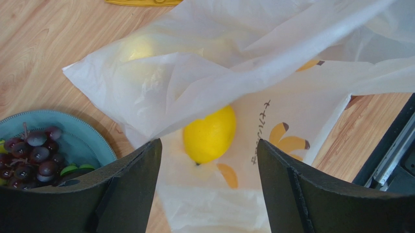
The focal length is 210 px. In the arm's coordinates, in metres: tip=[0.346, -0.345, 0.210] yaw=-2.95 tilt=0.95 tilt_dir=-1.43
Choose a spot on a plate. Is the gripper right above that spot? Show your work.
Plate: pixel (87, 138)
Going straight down, the gripper lands at: (202, 139)
Gap right in the image ≈ -0.170 m
Gap up in the image ≈ 0.000 m
Image right, in the arm's axes = (cos(yaw), sin(yaw)) = (cos(-2.95), sin(-2.95)) = (-0.982, -0.190)
Image up, in the arm's axes = (-sin(yaw), cos(yaw)) = (0.190, -0.982)
Move = gap right × image right + gap up × image up = -0.170 × (-0.982, -0.190) + 0.000 × (0.190, -0.982) = (0.167, 0.032) m
Target = tip + move = (0.346, -0.345) + (0.167, 0.032) = (0.513, -0.313) m
Distance to move = √(0.167² + 0.032²) = 0.170 m
Lined up (within 0.02 m)? 0.170 ≥ 0.02, so no
